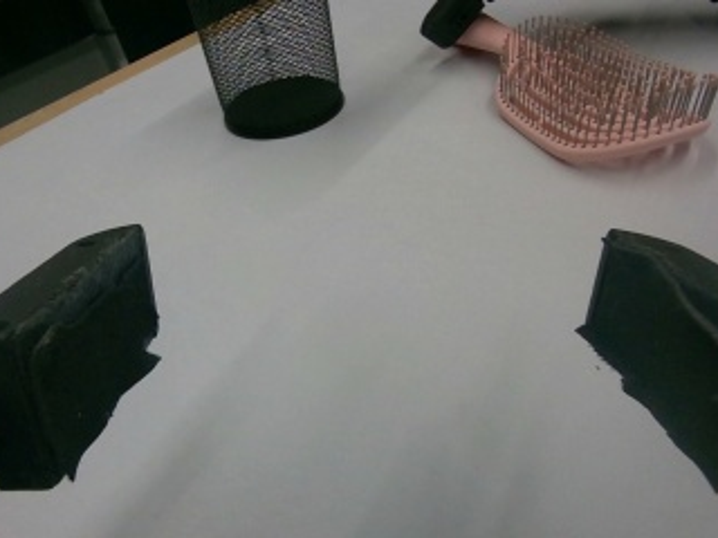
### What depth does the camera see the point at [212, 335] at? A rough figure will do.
Maybe 191 millimeters.

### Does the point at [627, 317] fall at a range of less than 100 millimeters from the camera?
Yes.

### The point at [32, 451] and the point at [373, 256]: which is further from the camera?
The point at [373, 256] lies farther out.

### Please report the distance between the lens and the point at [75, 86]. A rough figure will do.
1602 millimeters or so.

